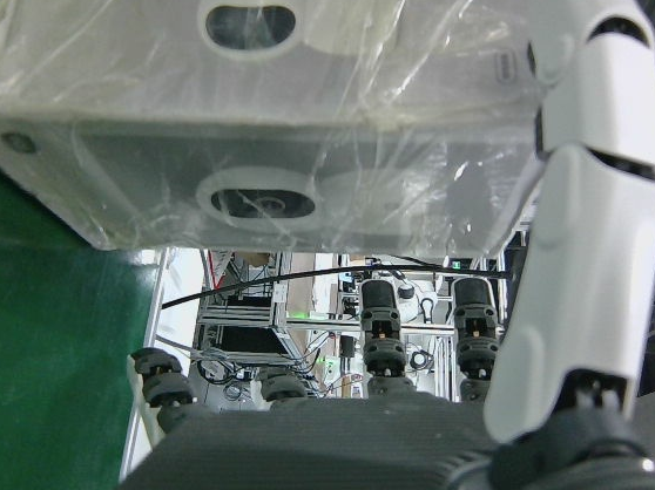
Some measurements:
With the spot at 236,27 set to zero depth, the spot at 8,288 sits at 3 centimeters.
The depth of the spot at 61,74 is 13 centimeters.
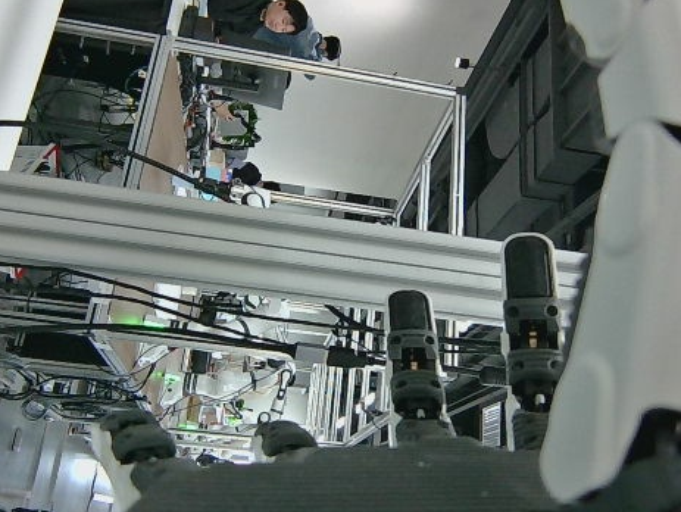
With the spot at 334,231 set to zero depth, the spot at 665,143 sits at -41 centimeters.
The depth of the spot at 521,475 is 11 centimeters.
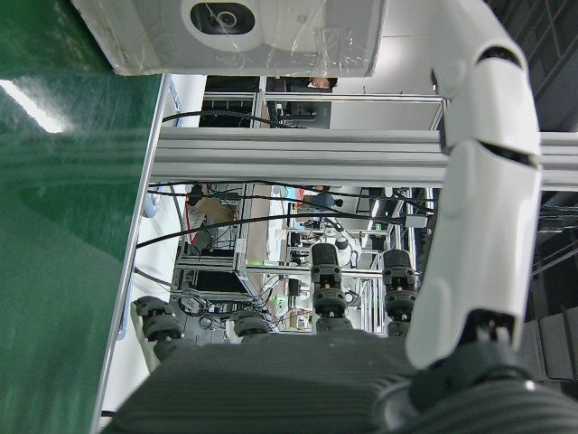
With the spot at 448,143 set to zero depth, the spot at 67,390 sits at 12 centimeters.
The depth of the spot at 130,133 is 30 centimeters.
